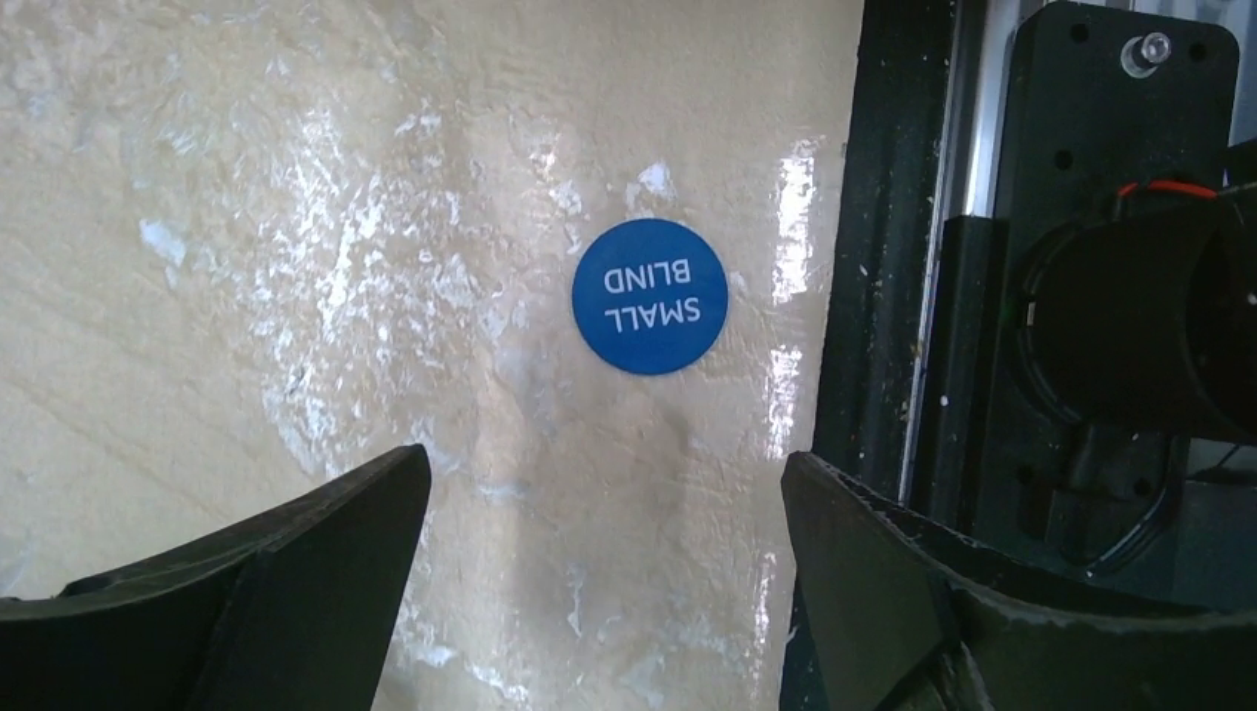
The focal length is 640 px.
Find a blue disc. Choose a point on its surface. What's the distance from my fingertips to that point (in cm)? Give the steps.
Where the fingertips would meet: pixel (605, 464), depth ≈ 14.8 cm
Blue disc: pixel (648, 288), depth ≈ 20.1 cm
Ahead = object depth − fingertip depth = 20.1 − 14.8 = 5.3 cm
Right of the fingertips ≈ 1.1 cm
Down from the fingertips ≈ -4.7 cm
Total distance = √(ahead² + right² + down²) = √(5.3² + 1.1² + (-4.7)²) = 7.2 cm
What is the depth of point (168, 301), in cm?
19.1
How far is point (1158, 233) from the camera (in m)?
0.159
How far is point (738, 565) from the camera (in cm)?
20.8
